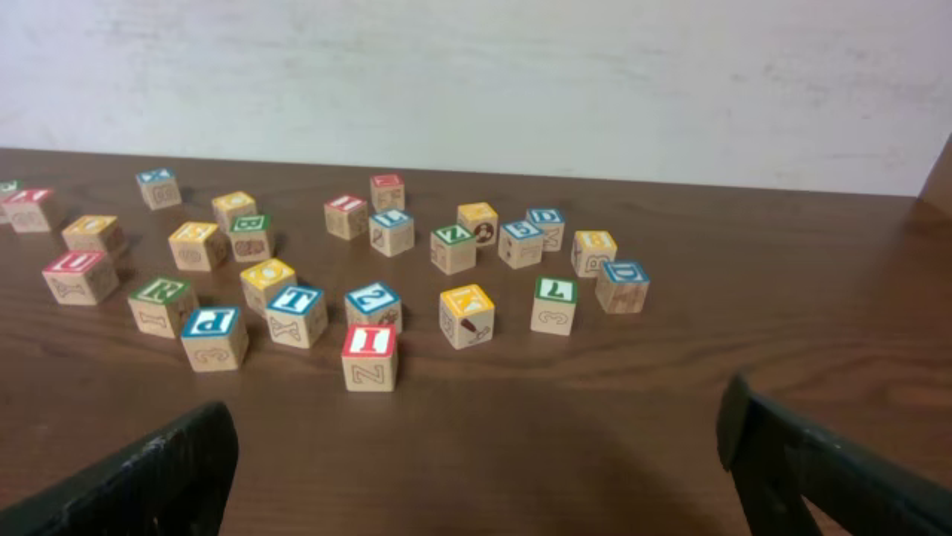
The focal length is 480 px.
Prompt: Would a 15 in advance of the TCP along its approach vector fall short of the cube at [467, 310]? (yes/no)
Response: no

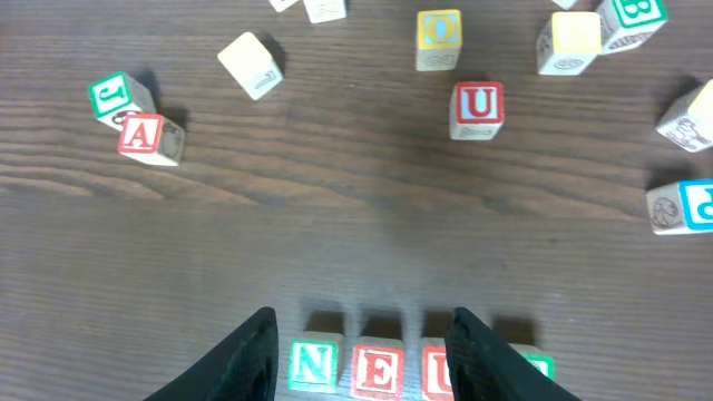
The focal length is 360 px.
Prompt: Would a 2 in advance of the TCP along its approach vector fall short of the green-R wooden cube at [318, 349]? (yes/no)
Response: yes

